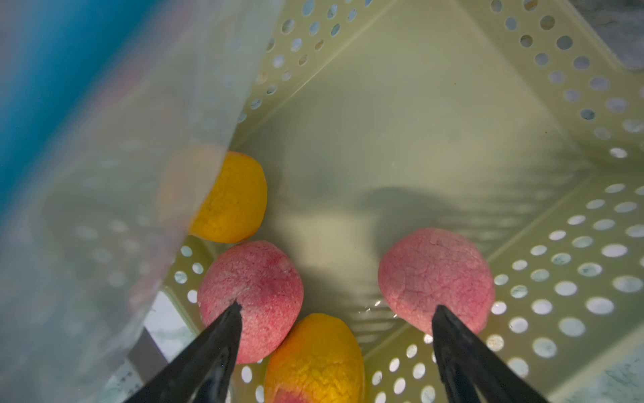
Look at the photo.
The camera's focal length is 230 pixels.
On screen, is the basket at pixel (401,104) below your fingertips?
No.

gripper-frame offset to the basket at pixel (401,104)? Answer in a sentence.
0.054 m right, 0.064 m up and 0.124 m forward to get there.

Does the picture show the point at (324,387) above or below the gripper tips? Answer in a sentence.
The point at (324,387) appears below the gripper tips in the picture.

